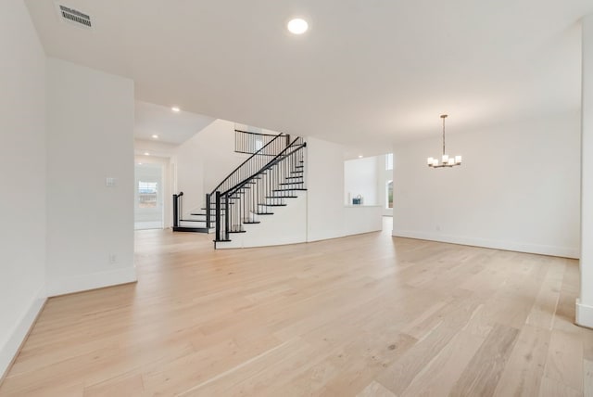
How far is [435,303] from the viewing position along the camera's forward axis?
2410 mm

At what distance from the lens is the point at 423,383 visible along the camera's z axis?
136 centimetres

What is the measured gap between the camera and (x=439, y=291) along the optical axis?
2.73 metres

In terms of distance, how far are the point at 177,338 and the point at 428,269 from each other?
3414 millimetres

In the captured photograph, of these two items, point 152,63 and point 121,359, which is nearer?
point 121,359

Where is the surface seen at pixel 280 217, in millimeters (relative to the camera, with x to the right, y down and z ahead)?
(-382, 447, 5609)

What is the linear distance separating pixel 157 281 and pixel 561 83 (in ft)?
19.6

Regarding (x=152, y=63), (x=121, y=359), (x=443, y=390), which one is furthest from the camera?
(x=152, y=63)

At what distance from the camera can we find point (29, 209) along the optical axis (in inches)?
82.0

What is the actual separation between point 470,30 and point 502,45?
1.82 ft

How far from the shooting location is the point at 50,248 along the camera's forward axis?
8.38 feet

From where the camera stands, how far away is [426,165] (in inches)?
249

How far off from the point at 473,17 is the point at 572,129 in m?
4.28

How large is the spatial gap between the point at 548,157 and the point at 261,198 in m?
6.47

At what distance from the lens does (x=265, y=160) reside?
880cm

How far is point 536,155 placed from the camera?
4.68 m

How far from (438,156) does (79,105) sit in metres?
7.01

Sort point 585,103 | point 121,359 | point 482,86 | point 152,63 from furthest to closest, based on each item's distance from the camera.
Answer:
point 482,86 > point 152,63 > point 585,103 > point 121,359

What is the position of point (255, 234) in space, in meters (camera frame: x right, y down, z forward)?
(-0.92, 0.80, 5.32)

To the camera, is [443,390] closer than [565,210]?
Yes

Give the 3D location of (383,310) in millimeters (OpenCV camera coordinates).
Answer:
(824, 1062, 2266)

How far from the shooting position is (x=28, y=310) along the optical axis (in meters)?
1.98

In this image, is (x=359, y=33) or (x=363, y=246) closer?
(x=359, y=33)
